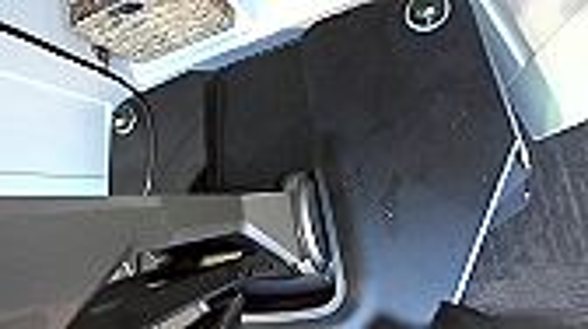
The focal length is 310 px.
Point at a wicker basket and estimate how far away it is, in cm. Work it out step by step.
Position in the image: (141, 29)
Edges: (75, 31), (225, 31)
Span in pixels = 225 − 75 = 150 px
Physical span ≈ 32.2 cm
Distance from the camera = focal length × physical span ÷ span in pixels = 310 × 32.2 ÷ 150 = 66.5 cm
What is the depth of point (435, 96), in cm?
38.2
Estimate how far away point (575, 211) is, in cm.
53.5
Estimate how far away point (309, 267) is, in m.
0.338
